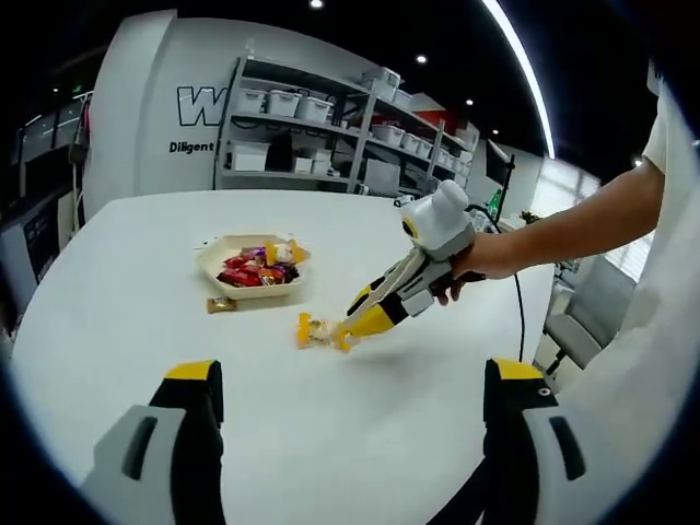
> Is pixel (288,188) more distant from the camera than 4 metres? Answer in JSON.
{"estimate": false}
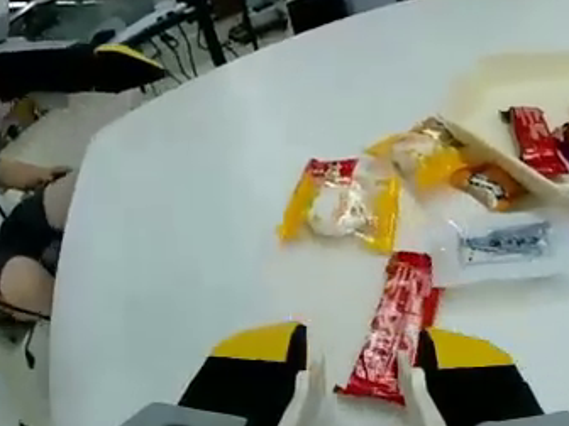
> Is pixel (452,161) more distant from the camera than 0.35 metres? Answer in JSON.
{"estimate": false}
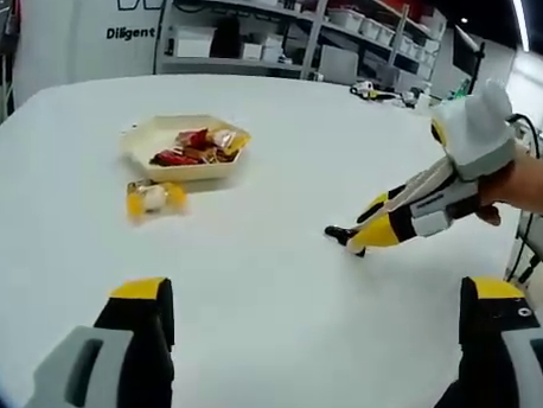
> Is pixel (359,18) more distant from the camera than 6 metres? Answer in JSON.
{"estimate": false}
